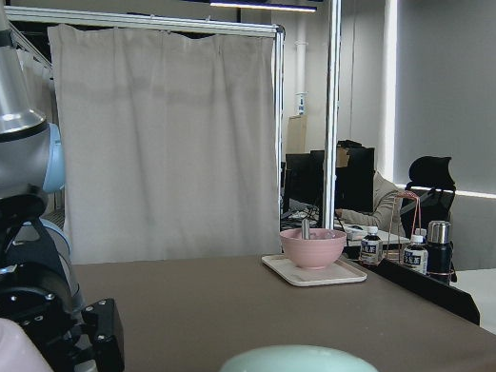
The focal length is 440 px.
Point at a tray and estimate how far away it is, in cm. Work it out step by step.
Location: (341, 271)
Edge pixels: (271, 268), (365, 277)
Span in pixels = √((365 - 271)² + (277 - 268)²) = 94 px
True span ≈ 25.6 cm
Depth = focal length · true span / span in pixels = 440 · 25.6 / 94 = 119.8 cm
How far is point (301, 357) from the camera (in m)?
0.134
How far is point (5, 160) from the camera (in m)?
0.668
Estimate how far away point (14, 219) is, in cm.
31.6
